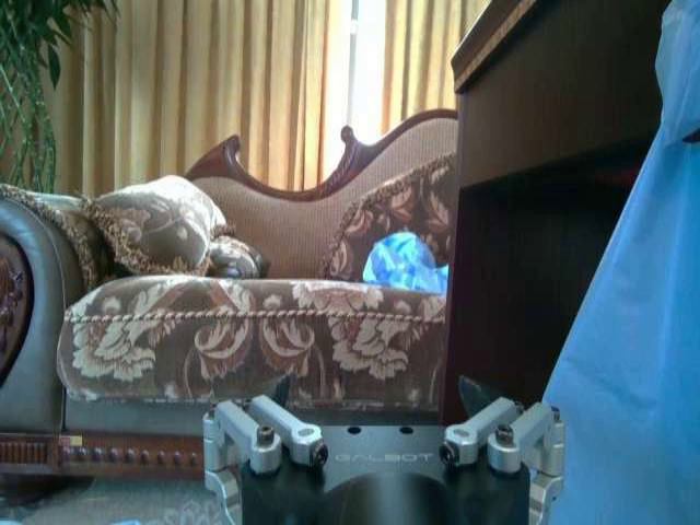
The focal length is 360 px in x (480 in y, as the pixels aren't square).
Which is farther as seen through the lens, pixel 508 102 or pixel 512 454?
pixel 508 102

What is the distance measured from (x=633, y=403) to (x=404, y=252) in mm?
1127

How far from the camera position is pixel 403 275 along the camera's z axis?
3.924 ft

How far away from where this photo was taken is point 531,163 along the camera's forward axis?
37.3 cm

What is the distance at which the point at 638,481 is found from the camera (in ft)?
0.647

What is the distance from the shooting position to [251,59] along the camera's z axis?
2.274 m

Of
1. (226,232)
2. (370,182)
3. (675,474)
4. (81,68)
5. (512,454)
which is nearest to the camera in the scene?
(512,454)

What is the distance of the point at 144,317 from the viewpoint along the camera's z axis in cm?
84.4

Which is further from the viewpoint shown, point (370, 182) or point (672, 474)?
point (370, 182)

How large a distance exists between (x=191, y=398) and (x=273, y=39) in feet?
6.407

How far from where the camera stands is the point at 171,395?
83.9 cm

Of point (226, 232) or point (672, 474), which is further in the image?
point (226, 232)

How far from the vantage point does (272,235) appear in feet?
5.543

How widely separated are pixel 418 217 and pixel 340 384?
0.824m

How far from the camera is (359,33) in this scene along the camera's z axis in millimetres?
2313

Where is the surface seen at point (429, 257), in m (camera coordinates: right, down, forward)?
(0.289, -0.033, 1.356)

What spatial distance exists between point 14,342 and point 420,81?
227.0 centimetres

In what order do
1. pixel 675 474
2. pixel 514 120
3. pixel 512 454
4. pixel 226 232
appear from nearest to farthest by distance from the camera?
pixel 512 454 → pixel 675 474 → pixel 514 120 → pixel 226 232

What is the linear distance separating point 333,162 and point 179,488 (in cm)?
166.8

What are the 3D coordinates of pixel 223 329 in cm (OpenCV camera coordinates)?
(-31.1, 10.9, 85.0)

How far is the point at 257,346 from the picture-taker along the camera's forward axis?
2.793 feet

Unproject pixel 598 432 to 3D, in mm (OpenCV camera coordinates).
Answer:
(149, 74, 214)

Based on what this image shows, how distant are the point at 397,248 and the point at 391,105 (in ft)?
4.220
